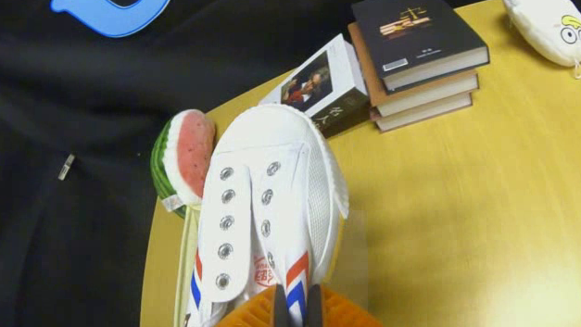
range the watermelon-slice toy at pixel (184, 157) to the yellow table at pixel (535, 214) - 26 inches
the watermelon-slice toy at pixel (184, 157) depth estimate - 25 inches
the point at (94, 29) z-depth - 26 inches
